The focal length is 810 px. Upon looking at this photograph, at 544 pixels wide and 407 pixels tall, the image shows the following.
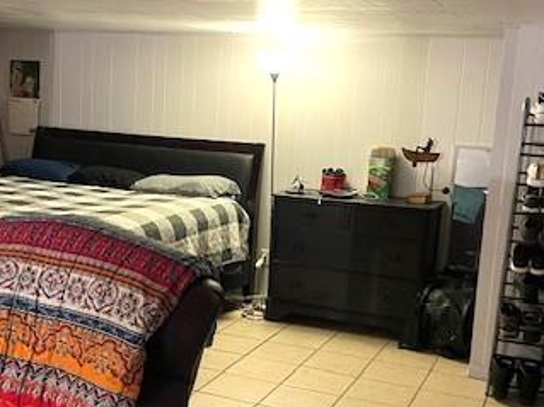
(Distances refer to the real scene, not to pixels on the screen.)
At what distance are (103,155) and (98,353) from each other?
177 inches

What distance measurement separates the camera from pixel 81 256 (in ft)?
7.26

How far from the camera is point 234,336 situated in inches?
202

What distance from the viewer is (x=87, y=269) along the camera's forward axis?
85.7 inches

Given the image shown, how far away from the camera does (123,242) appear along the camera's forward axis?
225cm

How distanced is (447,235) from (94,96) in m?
3.01

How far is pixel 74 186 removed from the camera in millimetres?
5815

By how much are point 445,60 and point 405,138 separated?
580mm

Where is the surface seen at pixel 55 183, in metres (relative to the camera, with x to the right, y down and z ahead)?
(-1.63, -0.15, 5.99)

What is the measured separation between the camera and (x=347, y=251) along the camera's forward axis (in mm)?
5321

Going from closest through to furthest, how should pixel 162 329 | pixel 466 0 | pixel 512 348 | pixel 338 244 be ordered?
pixel 162 329 → pixel 466 0 → pixel 512 348 → pixel 338 244

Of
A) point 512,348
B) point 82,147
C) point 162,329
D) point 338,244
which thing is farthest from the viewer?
point 82,147

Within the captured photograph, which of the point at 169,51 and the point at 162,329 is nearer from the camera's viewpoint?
the point at 162,329

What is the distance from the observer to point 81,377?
207 centimetres

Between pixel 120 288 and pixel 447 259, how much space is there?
12.3ft

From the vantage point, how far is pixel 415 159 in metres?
5.42

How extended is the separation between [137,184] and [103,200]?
640 millimetres

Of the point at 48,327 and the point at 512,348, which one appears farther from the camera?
the point at 512,348

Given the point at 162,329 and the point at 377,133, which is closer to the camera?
the point at 162,329

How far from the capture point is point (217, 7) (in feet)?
14.5

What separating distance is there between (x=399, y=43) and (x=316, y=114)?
0.76m

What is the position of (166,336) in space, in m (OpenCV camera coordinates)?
(-0.28, 0.35, 2.13)

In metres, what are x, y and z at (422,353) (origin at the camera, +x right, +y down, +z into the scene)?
(0.92, 0.92, 5.01)
